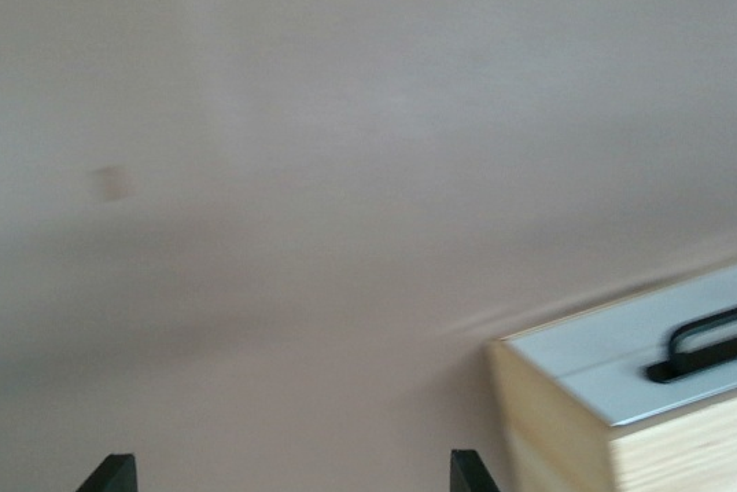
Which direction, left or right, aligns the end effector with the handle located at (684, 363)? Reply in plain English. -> With the gripper as reference, the handle located at (684, 363) sits to the right.
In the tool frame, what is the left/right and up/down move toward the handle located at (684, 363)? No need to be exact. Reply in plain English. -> To line the gripper up with the handle located at (684, 363) in its own frame, it should move 29 cm to the right and 4 cm down.
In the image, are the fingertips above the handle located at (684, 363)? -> No.
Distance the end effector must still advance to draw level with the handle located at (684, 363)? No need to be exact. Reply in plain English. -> The approach depth from the fingertips to the handle located at (684, 363) is about 25 cm.
